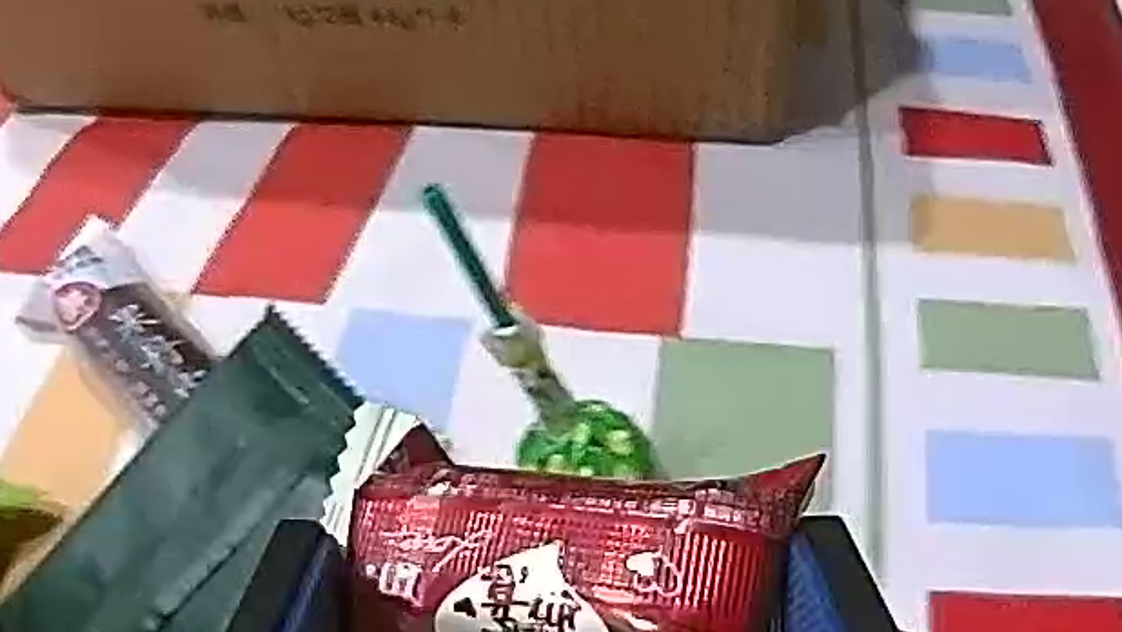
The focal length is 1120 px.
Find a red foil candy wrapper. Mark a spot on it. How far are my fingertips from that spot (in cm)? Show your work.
Where the fingertips would meet: at (567, 551), depth ≈ 12.9 cm
Red foil candy wrapper: at (576, 578), depth ≈ 11.1 cm
Forward = object depth - fingertip depth = 11.1 - 12.9 = -1.8 cm
Right of the fingertips ≈ 0.1 cm
Down from the fingertips ≈ -0.2 cm
Straight-line distance = √(forward² + right² + down²) = √((-1.8)² + 0.1² + (-0.2)²) = 1.8 cm
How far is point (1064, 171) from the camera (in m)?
0.273
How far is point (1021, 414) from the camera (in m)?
0.218
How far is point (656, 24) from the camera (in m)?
0.263
